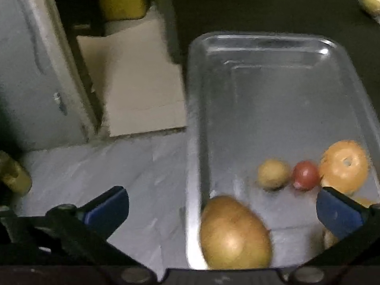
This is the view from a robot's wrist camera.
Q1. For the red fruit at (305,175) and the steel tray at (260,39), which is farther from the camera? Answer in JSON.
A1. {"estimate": "steel tray"}

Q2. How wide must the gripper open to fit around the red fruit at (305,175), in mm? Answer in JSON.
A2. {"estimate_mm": 25}

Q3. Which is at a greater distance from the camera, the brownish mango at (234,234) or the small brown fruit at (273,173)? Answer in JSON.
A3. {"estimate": "small brown fruit"}

